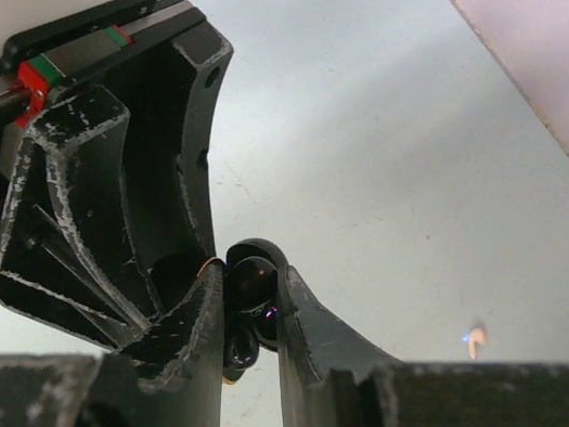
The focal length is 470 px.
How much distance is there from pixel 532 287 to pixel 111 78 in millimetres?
550

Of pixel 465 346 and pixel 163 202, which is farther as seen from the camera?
pixel 465 346

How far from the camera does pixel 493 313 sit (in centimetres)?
51.6

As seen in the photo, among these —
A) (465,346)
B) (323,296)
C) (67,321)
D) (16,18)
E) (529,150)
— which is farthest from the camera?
(529,150)

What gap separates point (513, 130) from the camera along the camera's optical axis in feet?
1.988

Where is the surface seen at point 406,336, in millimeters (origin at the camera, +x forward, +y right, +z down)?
(476, 122, 124)

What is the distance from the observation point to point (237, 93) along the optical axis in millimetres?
495

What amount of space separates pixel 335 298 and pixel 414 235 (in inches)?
4.67

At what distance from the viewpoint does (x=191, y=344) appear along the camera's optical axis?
8.3 cm

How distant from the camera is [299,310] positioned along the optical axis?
10.4 cm

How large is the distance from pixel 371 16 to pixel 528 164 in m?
0.267

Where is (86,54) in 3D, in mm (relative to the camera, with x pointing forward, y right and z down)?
(108, -47, -38)

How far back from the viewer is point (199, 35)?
13.4 centimetres

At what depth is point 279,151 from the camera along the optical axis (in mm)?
490

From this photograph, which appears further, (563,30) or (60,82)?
(563,30)

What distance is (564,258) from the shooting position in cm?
57.2

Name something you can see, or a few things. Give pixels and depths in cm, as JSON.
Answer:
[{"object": "black earbud", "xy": [251, 285], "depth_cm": 14.3}]

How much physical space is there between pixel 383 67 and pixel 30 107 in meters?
0.518
